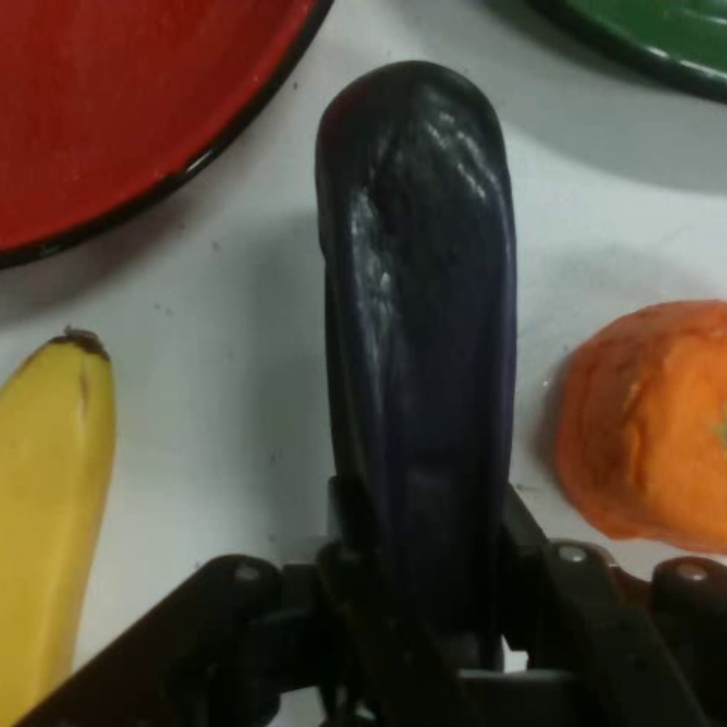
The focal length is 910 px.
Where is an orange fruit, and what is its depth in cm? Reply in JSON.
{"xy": [665, 424], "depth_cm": 19.2}
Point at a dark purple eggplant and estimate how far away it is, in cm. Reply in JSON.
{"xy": [421, 349], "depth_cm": 15.5}
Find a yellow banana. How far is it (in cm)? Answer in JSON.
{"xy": [11, 546], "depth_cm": 22.6}
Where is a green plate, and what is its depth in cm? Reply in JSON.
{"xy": [680, 38], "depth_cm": 22.6}
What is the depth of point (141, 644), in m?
0.113
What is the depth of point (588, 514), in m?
0.227
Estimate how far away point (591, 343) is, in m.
0.235
